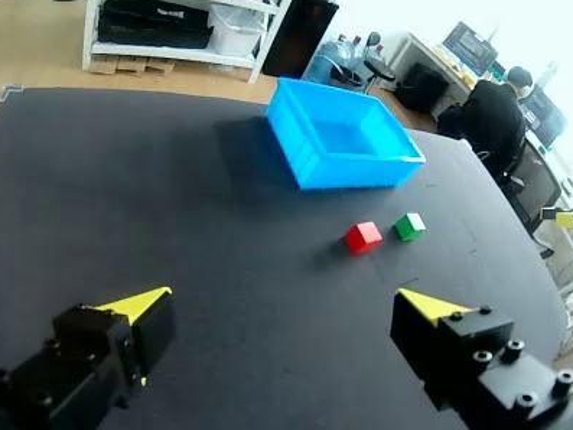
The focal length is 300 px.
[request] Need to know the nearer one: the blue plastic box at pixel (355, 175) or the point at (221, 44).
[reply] The blue plastic box at pixel (355, 175).
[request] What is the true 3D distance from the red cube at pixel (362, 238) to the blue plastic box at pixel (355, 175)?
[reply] ~10.6 cm.
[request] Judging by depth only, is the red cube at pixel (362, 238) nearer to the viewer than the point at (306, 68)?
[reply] Yes.
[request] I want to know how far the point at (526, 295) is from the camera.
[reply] ~50.6 cm.
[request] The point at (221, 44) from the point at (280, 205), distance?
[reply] ~165.9 cm.
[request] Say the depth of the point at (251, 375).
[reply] ~24.3 cm.
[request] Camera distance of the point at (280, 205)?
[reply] ~37.6 cm.
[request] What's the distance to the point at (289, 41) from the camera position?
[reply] ~184.6 cm.
